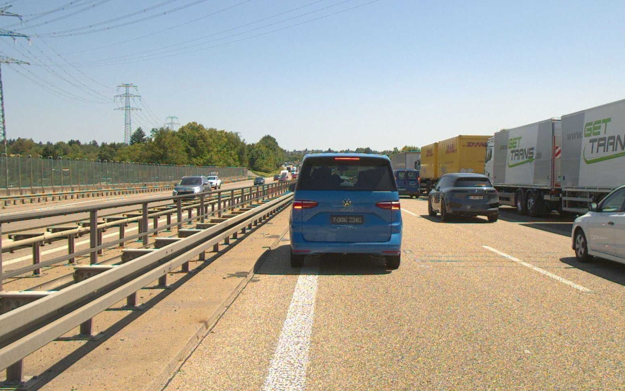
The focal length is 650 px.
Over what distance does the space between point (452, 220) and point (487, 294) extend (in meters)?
15.3

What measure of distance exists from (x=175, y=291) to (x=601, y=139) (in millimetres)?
15402

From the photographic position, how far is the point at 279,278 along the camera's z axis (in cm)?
988

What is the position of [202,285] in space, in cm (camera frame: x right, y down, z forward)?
(-147, 115, 886)

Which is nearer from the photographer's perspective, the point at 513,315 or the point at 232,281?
the point at 513,315

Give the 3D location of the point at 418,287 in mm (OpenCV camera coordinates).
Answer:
(1486, 1224, 9143)

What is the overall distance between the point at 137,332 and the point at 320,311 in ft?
7.13

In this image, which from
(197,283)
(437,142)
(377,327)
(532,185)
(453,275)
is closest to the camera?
(377,327)

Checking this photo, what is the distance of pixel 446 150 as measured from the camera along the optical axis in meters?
45.4

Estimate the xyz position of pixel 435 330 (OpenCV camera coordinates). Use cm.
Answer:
(124, 129, 657)

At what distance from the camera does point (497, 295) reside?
8.55m

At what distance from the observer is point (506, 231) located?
18953mm

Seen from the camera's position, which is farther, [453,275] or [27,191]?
[27,191]

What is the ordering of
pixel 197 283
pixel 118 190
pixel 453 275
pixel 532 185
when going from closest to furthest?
1. pixel 197 283
2. pixel 453 275
3. pixel 532 185
4. pixel 118 190

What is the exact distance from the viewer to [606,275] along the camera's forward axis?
10.3 meters

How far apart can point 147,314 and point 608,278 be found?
7.08 metres

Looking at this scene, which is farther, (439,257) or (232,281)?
(439,257)

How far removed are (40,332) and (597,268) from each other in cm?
963

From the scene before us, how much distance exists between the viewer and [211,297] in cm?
796

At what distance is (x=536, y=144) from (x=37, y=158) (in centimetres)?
4346

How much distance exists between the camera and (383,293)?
8677 mm

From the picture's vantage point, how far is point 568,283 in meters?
9.57

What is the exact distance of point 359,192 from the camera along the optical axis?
10336 mm
